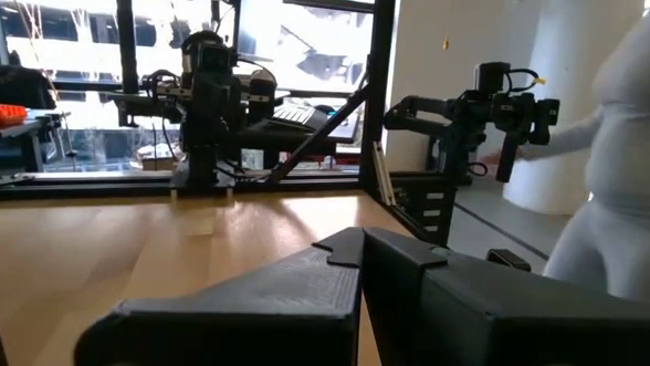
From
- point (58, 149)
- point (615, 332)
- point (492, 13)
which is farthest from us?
point (492, 13)

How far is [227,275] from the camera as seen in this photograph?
47.8 cm

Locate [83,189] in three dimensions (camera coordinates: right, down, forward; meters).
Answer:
(-0.487, 0.013, 0.722)

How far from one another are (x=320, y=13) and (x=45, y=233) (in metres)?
2.994

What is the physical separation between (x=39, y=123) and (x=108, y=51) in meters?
1.200

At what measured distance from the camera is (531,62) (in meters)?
2.927

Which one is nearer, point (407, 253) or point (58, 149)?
point (407, 253)

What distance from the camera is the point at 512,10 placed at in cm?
291.5

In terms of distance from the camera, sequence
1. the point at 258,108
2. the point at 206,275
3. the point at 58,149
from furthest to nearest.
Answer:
the point at 58,149
the point at 258,108
the point at 206,275

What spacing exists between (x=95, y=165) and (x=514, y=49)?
143.08 inches

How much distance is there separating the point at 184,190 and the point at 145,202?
7.7cm

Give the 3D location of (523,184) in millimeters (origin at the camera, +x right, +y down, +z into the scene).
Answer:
(1756, 10, 3129)

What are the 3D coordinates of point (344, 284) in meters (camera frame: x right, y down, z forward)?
(0.003, 0.017, 0.062)

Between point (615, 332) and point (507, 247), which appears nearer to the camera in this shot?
point (615, 332)

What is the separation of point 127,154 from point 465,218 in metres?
2.861

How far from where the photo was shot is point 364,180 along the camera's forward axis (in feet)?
2.878

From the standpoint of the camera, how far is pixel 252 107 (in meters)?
0.627

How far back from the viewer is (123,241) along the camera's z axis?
55.3 cm

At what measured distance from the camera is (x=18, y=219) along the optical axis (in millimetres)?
606

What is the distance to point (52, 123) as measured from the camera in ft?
6.845

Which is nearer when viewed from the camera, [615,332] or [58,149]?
[615,332]

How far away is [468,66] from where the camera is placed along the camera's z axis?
295.5 cm

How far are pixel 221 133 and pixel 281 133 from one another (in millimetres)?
443
